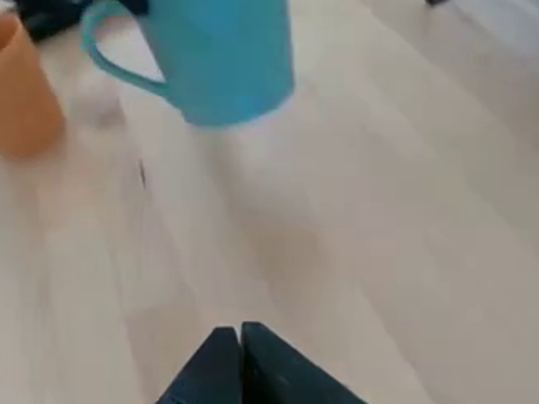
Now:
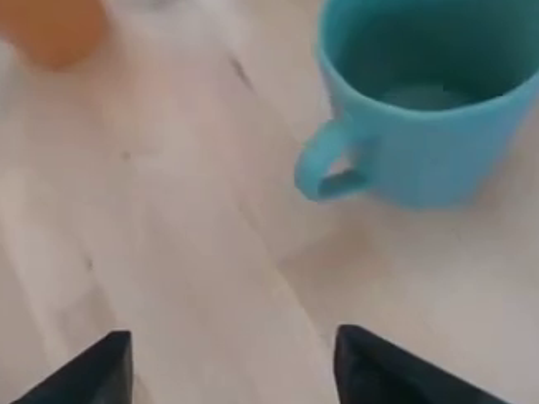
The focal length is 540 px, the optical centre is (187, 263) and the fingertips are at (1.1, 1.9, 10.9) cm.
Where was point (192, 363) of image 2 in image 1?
[39, 390]
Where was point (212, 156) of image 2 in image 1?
[103, 235]
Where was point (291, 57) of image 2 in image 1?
[181, 171]
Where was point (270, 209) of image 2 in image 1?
[133, 278]
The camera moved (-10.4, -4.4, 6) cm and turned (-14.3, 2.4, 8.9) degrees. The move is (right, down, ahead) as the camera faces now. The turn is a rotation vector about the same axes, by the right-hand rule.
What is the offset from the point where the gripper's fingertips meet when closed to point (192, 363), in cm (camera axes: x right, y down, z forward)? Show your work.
In image 1: (39, 390)
Lens distortion: small
With the camera's turn undone = (39, 390) rotated by (14.3, -2.4, -8.9) degrees = (30, 277)
Shift in x = 30 - 192 = -162 px
Pixels from centre = 30 - 187 = -157 px
Depth = (focal length * move right - pixels from centre * move ahead) / shift = (540 * (-10.4) - (-157) * 6) / (-162) = (-5616 - (-942)) / (-162) = -4674 / (-162) = 28.9 cm
Right of the camera = (x - centre x) * depth / focal length = (192 - 187) * 28.9 / 540 = 0.3 cm
Down from the camera = (y - centre y) * depth / focal length = (363 - 263) * 28.9 / 540 = 5.4 cm
Offset = (right, down, depth) - fingertips = (0.3, 5.4, 28.9) - (1.1, 1.9, 10.9) = (-0.8, 3.5, 18.0) cm
Between the fingers? no
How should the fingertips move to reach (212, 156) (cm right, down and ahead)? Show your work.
In image 1: (103, 235)
Lens distortion: small
With the camera's turn undone = (103, 235) rotated by (14.3, -2.4, -8.9) degrees = (61, 111)
Shift in x = 61 - 212 = -151 px
Pixels from centre = 61 - 187 = -126 px
Depth = (focal length * move right - pixels from centre * move ahead) / shift = (540 * (-10.4) - (-126) * 6) / (-151) = (-5616 - (-756)) / (-151) = -4860 / (-151) = 32.2 cm
Right of the camera = (x - centre x) * depth / focal length = (212 - 187) * 32.2 / 540 = 1.5 cm
Down from the camera = (y - centre y) * depth / focal length = (156 - 263) * 32.2 / 540 = -6.4 cm
Offset = (right, down, depth) - fingertips = (1.5, -6.4, 32.2) - (1.1, 1.9, 10.9) = (0.4, -8.3, 21.3) cm
Between the fingers? no
